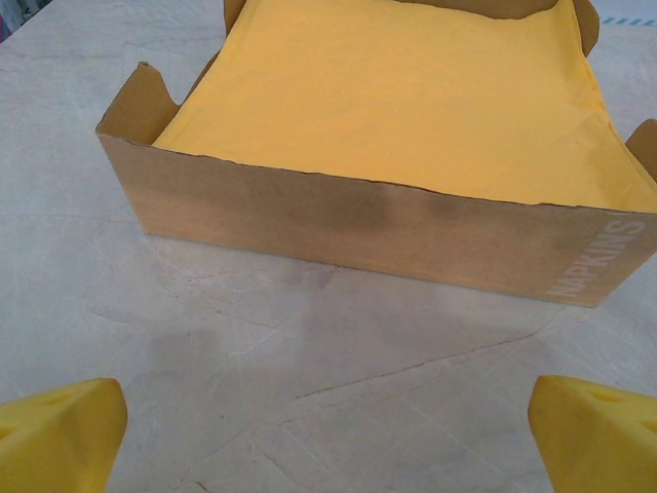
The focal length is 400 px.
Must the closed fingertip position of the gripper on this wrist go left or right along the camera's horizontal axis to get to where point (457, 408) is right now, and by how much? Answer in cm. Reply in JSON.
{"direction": "right", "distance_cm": 4.8}

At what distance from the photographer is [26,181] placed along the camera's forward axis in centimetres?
20.8

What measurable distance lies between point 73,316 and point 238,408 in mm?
79

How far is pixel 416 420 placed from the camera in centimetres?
14.1

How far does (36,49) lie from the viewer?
29.2 centimetres

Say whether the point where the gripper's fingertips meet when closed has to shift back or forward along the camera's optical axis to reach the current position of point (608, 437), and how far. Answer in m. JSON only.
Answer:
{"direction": "back", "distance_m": 0.024}

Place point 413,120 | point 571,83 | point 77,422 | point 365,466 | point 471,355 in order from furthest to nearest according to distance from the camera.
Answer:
point 571,83
point 413,120
point 471,355
point 365,466
point 77,422

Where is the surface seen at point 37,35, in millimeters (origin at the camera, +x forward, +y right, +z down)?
(305, -218, -162)

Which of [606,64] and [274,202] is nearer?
[274,202]

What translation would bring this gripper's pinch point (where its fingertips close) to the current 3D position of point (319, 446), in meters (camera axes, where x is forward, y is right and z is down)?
(0.042, -0.002, 0.032)

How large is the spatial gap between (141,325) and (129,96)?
93mm

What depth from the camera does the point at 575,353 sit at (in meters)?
0.158

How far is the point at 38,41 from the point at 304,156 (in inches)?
10.32

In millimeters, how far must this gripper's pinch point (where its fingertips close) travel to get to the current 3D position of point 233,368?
68

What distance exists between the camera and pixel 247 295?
0.170 meters

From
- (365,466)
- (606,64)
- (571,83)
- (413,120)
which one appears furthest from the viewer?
(606,64)

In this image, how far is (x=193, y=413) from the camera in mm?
140

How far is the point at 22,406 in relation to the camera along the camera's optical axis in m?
0.076

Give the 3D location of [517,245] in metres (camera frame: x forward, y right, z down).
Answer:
(0.148, 0.072, -0.001)

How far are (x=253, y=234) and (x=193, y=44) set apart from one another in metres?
0.210

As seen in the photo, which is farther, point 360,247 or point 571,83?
point 571,83

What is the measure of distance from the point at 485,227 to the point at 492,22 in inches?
7.61

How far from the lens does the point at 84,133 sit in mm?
233

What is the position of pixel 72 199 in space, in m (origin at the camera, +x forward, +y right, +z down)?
(0.201, -0.126, -0.024)

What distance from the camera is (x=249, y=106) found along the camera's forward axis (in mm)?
204

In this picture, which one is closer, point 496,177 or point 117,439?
point 117,439
